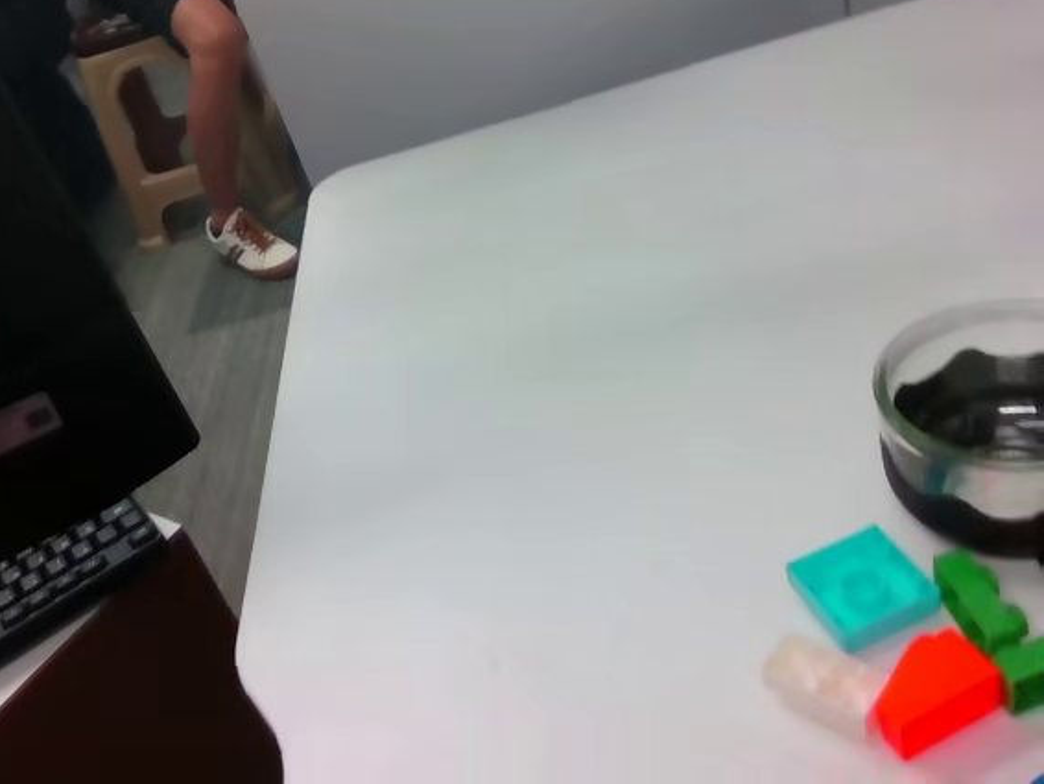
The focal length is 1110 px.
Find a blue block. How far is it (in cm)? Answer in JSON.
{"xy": [862, 585], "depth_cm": 33.0}
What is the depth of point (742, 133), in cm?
59.0
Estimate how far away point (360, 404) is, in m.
0.49
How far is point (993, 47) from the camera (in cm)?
58.7
